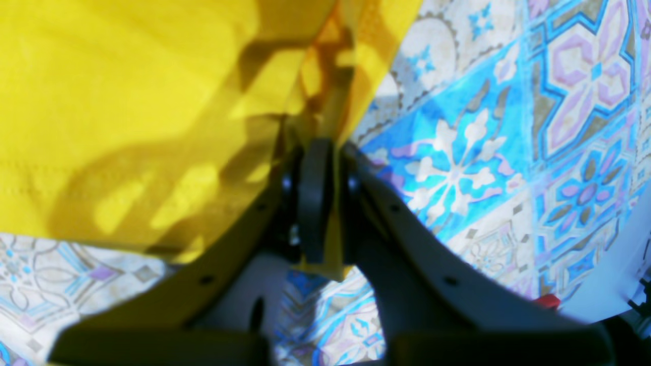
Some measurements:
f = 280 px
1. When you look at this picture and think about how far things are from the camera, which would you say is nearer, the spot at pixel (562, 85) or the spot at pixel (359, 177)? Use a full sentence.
When the spot at pixel (562, 85) and the spot at pixel (359, 177) are compared by distance to the camera, the closer is the spot at pixel (359, 177).
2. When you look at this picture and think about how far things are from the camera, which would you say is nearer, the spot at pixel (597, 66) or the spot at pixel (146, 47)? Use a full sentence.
When the spot at pixel (597, 66) and the spot at pixel (146, 47) are compared by distance to the camera, the closer is the spot at pixel (146, 47).
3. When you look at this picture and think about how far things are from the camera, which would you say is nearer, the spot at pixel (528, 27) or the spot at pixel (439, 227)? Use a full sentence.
When the spot at pixel (528, 27) and the spot at pixel (439, 227) are compared by distance to the camera, the closer is the spot at pixel (528, 27).
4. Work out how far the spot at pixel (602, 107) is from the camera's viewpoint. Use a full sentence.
Relative to the camera, the spot at pixel (602, 107) sits at a depth of 15.1 cm.
